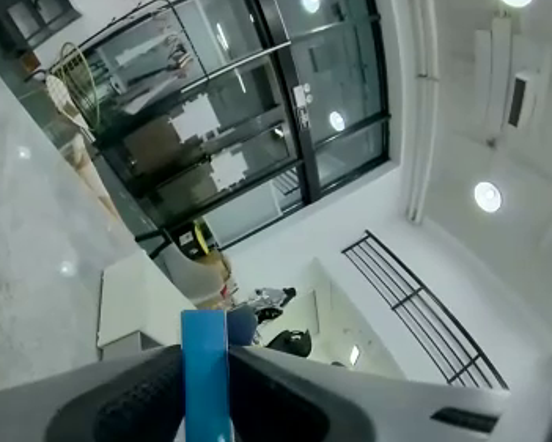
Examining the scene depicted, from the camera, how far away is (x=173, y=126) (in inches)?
98.28

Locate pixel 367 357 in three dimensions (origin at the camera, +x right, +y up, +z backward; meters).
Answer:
(1.917, -2.620, -4.382)

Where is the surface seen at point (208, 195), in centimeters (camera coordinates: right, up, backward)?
(-92.9, 36.1, -321.8)

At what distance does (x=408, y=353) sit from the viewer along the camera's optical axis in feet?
10.94

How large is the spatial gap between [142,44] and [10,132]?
205.0 centimetres

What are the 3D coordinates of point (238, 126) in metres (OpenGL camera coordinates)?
(-0.434, 1.200, -2.893)

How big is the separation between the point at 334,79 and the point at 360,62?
0.56 meters

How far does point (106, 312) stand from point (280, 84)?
320.5 centimetres

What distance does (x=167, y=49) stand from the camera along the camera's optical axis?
6.298 ft

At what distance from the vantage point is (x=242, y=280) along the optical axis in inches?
164.02

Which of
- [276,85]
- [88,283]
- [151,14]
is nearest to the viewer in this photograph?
[88,283]

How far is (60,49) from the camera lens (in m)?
1.28

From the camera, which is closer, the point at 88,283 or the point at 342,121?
the point at 88,283

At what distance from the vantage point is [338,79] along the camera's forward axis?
3.26 metres

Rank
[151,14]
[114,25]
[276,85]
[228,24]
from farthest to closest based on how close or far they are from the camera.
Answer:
[276,85] > [228,24] > [151,14] > [114,25]

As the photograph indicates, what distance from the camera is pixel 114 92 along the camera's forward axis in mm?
1954

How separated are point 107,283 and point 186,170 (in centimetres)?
283.2

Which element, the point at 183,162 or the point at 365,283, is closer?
the point at 183,162

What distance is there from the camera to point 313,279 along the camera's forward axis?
5168mm

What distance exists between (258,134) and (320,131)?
1040 mm

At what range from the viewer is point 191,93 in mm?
2392

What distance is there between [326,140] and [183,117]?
86.36 inches

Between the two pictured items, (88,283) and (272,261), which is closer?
(88,283)
